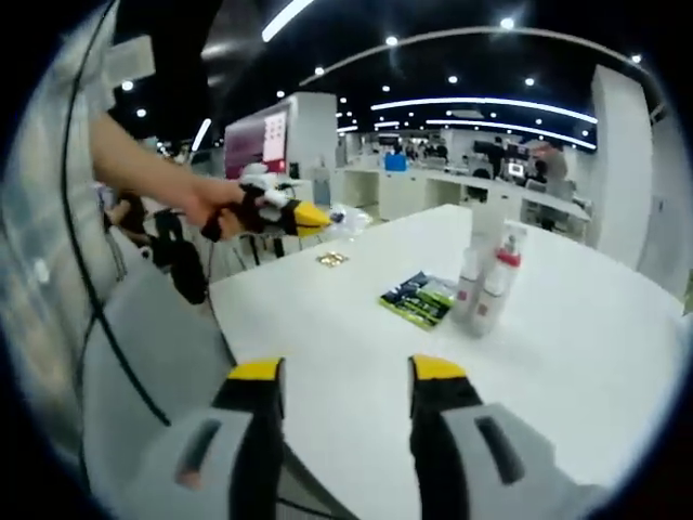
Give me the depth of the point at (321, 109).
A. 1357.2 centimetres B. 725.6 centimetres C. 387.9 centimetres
C
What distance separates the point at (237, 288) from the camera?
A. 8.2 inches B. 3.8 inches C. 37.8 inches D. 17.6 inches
D
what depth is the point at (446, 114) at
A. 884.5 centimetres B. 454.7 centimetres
B
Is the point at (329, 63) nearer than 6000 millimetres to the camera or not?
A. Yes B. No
A
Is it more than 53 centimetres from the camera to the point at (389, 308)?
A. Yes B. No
B
